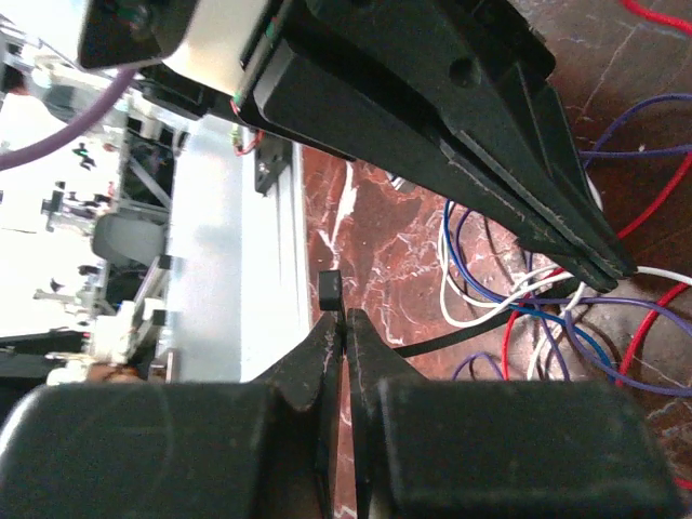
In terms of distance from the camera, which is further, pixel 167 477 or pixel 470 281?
pixel 470 281

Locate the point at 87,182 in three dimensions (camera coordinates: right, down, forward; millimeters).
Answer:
(-1689, -518, 2712)

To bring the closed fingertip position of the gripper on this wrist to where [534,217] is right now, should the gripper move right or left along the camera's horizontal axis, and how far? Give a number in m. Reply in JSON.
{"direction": "right", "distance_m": 0.061}

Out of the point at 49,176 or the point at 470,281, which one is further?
the point at 49,176

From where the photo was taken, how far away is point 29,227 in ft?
8.293

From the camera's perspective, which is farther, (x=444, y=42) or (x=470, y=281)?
(x=470, y=281)

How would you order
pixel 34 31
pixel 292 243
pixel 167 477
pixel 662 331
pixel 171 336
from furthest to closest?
pixel 171 336 → pixel 292 243 → pixel 662 331 → pixel 34 31 → pixel 167 477

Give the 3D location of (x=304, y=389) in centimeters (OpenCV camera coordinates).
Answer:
(-0.8, 2.3, 7.6)

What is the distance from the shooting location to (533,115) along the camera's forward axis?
0.133 meters

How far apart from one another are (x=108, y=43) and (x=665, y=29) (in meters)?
0.173

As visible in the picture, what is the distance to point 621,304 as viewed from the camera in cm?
14.1

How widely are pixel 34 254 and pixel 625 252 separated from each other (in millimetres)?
3085

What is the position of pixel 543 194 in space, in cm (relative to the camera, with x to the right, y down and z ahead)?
(5.5, -1.9, 12.0)

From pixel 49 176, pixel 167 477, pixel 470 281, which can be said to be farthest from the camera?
pixel 49 176

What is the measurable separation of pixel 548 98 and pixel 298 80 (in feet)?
0.312

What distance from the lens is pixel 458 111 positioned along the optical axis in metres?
0.116

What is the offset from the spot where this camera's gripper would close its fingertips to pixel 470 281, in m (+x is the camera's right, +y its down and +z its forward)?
(0.062, -0.009, 0.046)

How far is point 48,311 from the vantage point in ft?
7.871

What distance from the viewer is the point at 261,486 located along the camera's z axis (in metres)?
0.033

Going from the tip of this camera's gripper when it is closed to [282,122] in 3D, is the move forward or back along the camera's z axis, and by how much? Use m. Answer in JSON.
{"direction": "back", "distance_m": 0.030}

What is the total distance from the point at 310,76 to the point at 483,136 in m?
0.050

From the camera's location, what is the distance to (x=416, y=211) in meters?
0.238

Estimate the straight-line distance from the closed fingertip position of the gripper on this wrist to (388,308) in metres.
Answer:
0.100

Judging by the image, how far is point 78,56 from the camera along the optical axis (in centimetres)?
9.1

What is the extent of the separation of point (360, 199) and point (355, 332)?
185 mm

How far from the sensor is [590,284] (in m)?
0.128

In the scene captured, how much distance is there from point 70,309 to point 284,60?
2834mm
